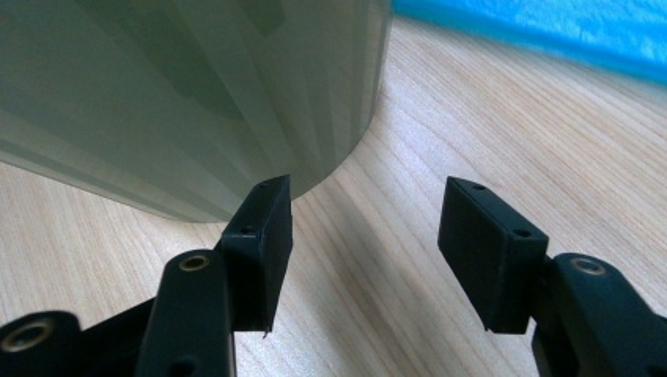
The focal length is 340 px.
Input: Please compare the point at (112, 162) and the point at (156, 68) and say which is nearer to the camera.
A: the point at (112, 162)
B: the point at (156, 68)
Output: B
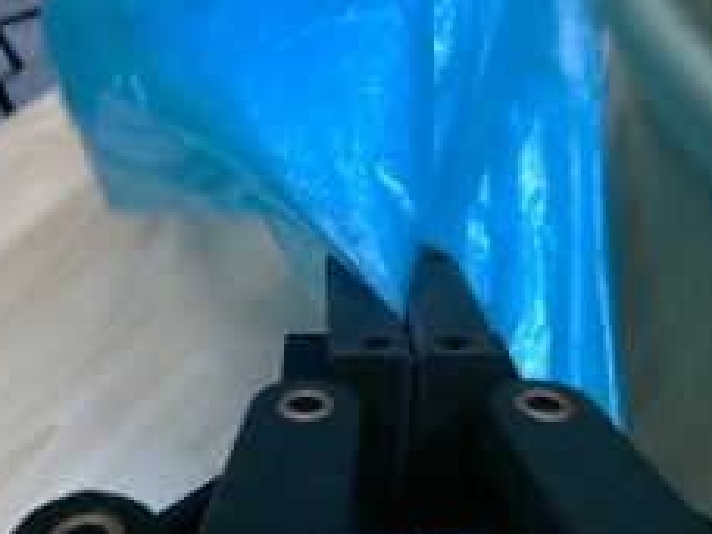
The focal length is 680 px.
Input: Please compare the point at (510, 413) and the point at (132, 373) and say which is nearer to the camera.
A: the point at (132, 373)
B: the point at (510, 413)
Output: B
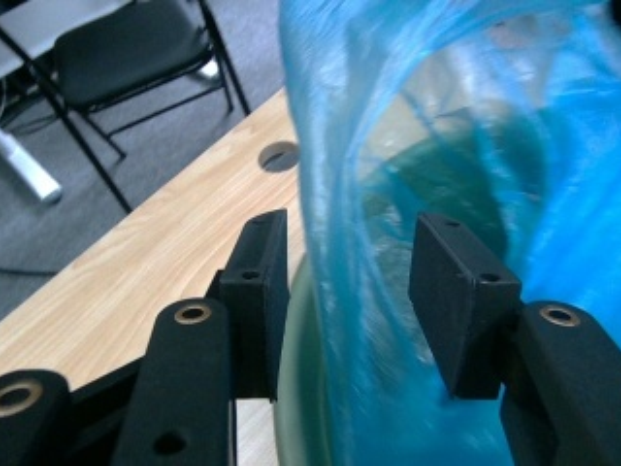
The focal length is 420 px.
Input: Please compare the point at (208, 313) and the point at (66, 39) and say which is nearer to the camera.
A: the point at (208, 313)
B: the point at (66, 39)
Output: A
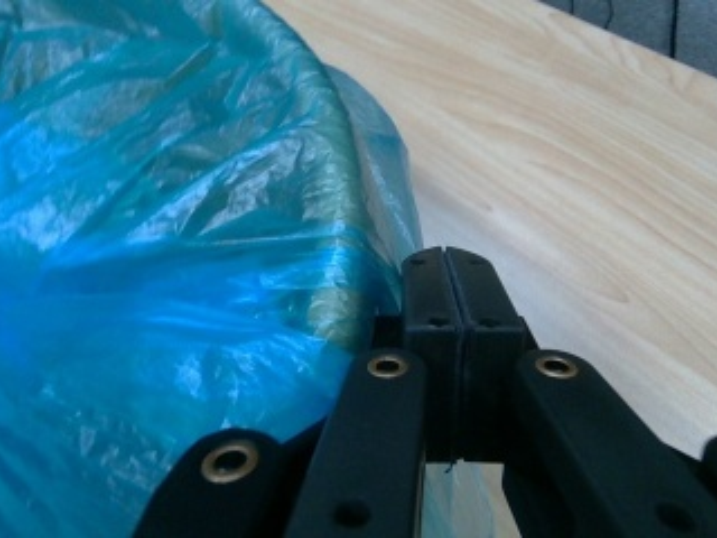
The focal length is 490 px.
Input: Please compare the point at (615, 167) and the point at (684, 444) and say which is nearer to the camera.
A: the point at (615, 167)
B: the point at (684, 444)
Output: B
